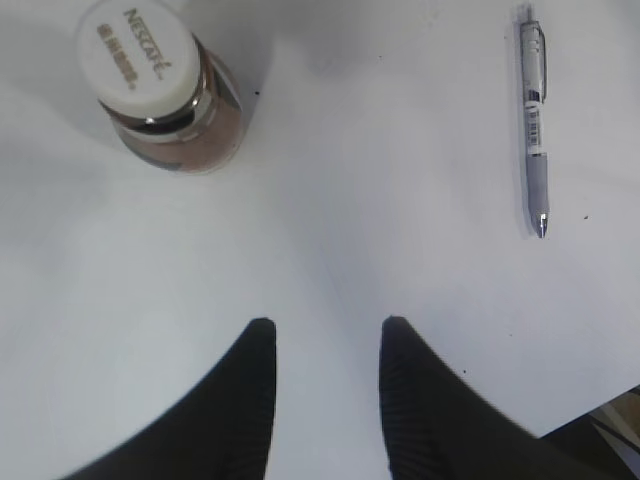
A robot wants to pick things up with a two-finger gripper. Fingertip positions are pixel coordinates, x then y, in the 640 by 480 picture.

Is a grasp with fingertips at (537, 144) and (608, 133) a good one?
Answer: No

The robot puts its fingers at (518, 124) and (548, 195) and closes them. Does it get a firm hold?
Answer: No

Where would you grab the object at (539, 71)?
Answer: [[508, 132], [552, 129]]

